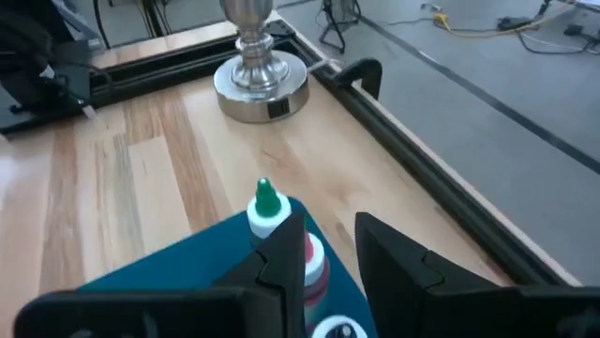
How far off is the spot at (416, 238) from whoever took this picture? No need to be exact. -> Around 27cm.
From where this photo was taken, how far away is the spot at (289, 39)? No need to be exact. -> Around 50cm.
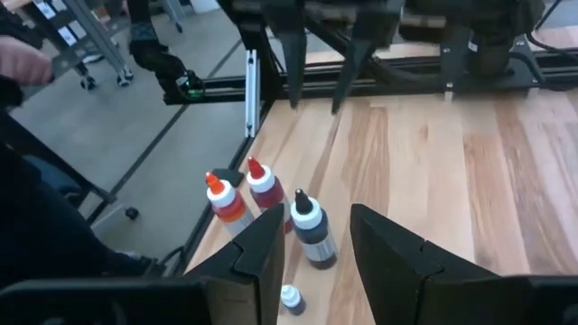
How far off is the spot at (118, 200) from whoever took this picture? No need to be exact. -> Around 181cm.
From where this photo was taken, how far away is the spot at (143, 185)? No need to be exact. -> Around 186cm.
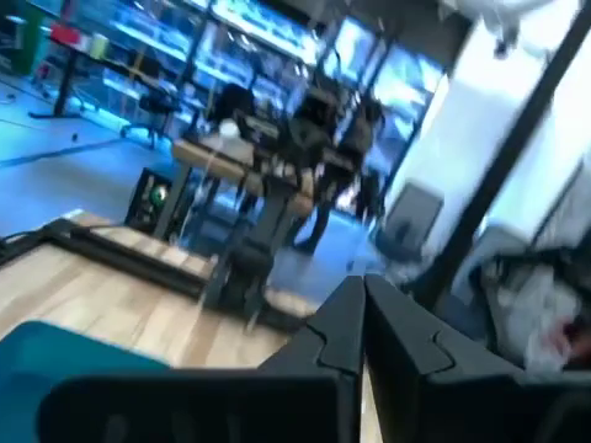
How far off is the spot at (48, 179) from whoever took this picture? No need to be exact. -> Around 285cm.
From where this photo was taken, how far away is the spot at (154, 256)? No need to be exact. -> Around 87cm.
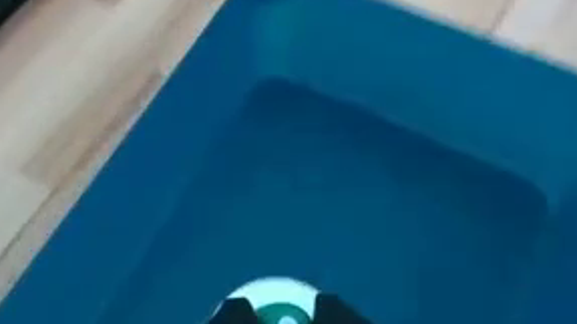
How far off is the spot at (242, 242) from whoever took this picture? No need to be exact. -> Around 31cm.
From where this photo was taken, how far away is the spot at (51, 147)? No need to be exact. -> Around 33cm.
